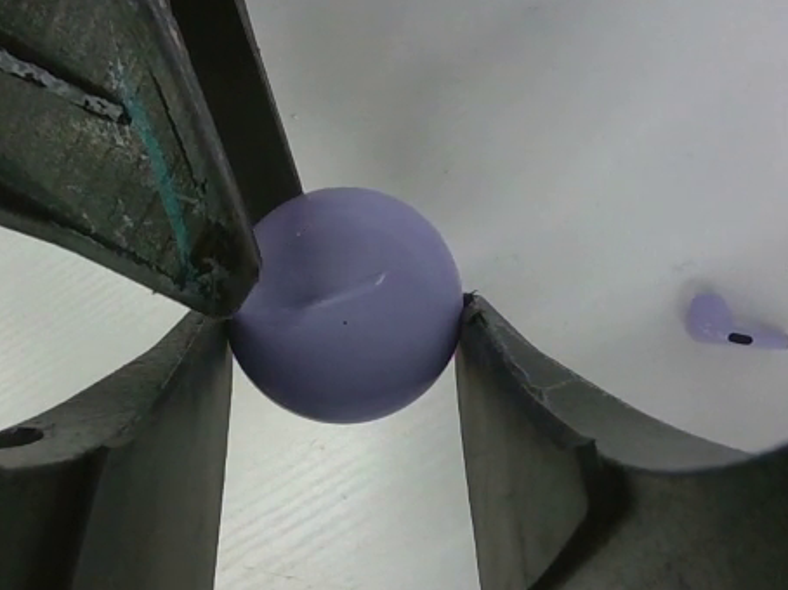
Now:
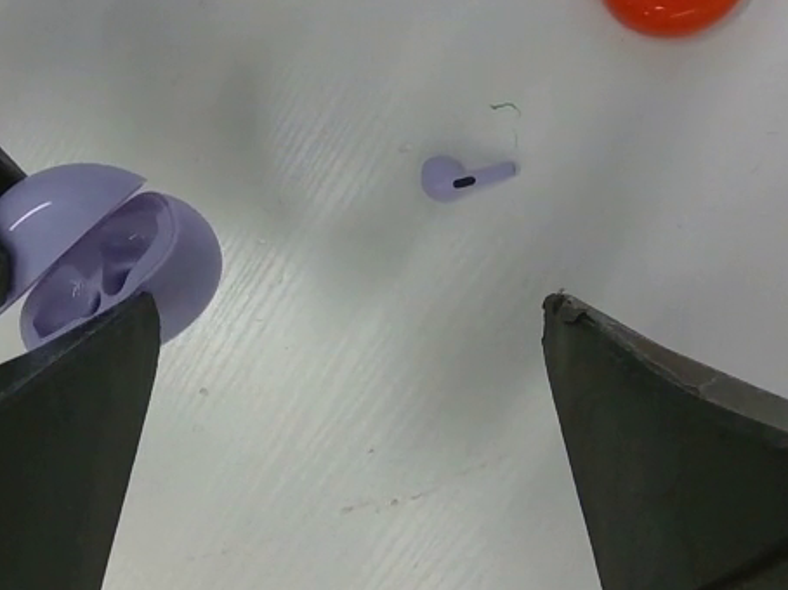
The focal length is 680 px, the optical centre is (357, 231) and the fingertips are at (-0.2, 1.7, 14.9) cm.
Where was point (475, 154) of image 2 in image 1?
[751, 310]
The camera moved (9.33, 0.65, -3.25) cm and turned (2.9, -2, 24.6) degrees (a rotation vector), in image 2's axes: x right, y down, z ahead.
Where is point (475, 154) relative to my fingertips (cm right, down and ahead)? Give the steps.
In image 1: (751, 310)
Lens distortion: small
With the camera's turn undone = (751, 310) rotated by (-2.9, 2, -24.6) degrees = (787, 165)
Parallax in x = 787 − 475 = 312 px
Pixels from centre = 787 − 357 = 430 px
Depth = (focal length × move right − pixels from centre × move ahead) / parallax = (680 × 9.33 − 430 × (-3.25)) / 312 = (6344.4 − (-1397.5)) / 312 = 7741.9 / 312 = 24.8 cm
Right of the camera = (x − centre x) × depth / focal length = (475 − 357) × 24.8 / 680 = 4.3 cm
Down from the camera = (y − centre y) × depth / focal length = (154 − 231) × 24.8 / 680 = -2.8 cm
From the fingertips = (right, down, depth) − fingertips = (4.3, -2.8, 24.8) − (-0.2, 1.7, 14.9) = (4.5, -4.5, 9.9) cm
Between the fingers? no
